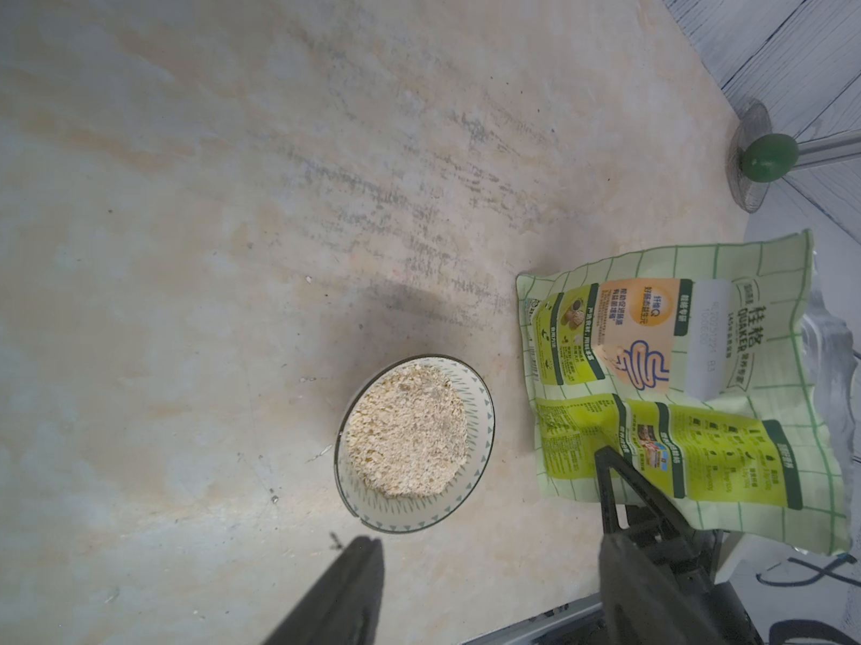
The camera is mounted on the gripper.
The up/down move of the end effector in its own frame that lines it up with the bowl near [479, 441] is 10.3 centimetres down.
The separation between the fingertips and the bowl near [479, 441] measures 18.7 centimetres.
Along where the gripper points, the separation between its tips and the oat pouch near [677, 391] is 12.6 centimetres.
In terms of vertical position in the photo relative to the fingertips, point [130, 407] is further up.
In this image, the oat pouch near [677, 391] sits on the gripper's right.
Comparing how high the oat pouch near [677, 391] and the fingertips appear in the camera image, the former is higher.
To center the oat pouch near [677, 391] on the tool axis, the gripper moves 12.3 centimetres to the right and 4.0 centimetres down.
